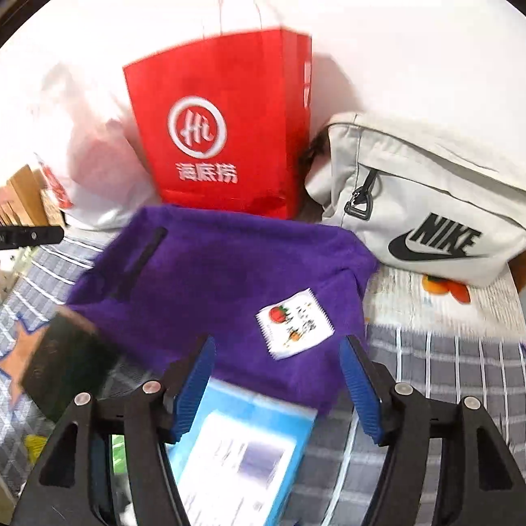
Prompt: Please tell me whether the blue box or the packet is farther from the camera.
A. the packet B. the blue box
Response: A

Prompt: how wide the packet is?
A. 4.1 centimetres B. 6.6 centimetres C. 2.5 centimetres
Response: B

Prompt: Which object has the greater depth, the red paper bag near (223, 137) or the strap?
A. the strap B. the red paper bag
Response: A

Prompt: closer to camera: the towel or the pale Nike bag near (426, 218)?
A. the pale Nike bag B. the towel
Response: A

